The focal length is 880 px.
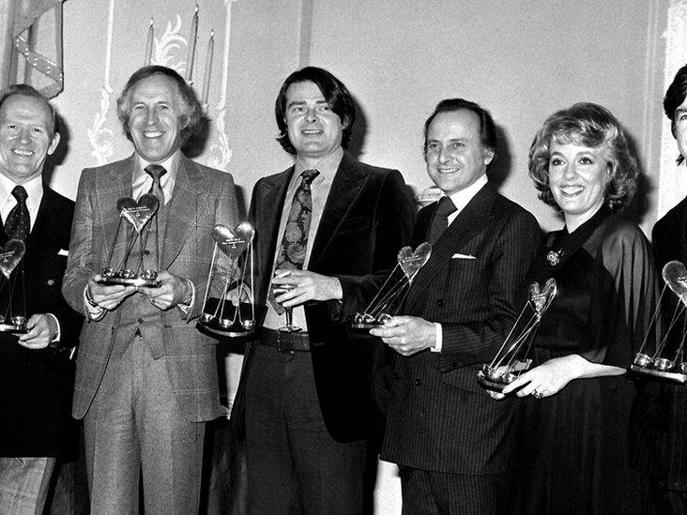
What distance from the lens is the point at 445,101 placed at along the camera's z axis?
2.78 meters

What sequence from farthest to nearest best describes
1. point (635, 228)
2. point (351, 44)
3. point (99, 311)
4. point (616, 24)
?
point (351, 44) > point (616, 24) > point (99, 311) > point (635, 228)

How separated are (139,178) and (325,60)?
7.22 ft

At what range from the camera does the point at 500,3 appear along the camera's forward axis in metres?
4.09

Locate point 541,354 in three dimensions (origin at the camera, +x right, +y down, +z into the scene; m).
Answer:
(0.52, 0.26, 2.30)

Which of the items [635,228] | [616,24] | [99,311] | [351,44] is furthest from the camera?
[351,44]

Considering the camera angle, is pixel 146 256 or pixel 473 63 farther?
pixel 473 63

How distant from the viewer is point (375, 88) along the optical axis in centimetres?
463

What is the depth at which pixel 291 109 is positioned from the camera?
298 centimetres

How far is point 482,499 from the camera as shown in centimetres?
242

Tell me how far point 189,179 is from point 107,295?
20.2 inches

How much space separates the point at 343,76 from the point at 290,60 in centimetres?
33

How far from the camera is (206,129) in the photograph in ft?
14.6

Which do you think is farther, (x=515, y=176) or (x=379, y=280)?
(x=515, y=176)

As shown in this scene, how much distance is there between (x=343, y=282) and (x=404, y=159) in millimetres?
1960

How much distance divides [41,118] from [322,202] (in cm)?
103

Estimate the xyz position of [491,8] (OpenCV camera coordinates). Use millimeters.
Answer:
(699, -1176, 4130)

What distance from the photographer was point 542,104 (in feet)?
12.8

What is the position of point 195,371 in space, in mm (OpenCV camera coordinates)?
(-454, 352, 2720)

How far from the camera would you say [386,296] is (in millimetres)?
2669

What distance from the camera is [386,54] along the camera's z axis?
4577 millimetres

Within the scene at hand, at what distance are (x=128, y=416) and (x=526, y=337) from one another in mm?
1225
